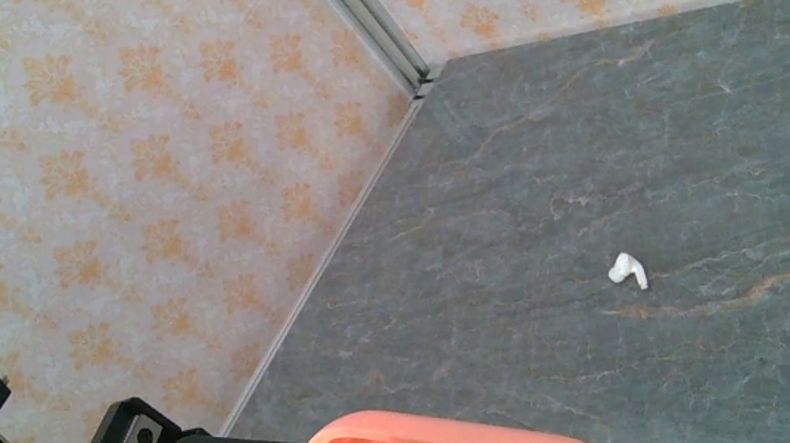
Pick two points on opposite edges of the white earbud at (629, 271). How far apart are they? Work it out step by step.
Physical size ≈ 2.7 cm
Edges: (614, 264), (648, 281)
Apparent size = √((648 − 614)² + (281 − 264)²) = 38 px
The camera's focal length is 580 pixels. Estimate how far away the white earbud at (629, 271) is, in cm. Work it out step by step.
Distance = focal length × physical size ÷ apparent size = 580 × 2.7 ÷ 38 = 41.2 cm
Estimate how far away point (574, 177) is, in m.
0.519
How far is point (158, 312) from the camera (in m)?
0.686
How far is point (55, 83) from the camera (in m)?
0.582
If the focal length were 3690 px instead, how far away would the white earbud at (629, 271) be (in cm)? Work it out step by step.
Distance = focal length × physical size ÷ apparent size = 3690 × 2.7 ÷ 38 = 262.2 cm
